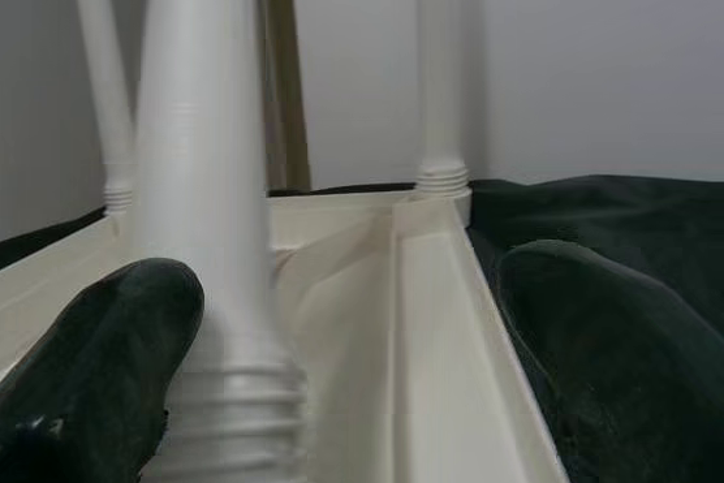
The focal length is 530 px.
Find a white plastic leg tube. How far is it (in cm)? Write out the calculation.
Location: (106, 69)
Endpoints: (93, 93), (127, 88)
Size in pixels = √((127 - 93)² + (93 - 88)²) = 34 px
Physical size ≈ 3.4 cm
Depth = focal length × physical size / size in pixels = 530 × 3.4 / 34 = 53.0 cm
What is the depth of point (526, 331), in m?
0.092
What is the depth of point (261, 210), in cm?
13.4
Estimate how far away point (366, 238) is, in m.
0.447
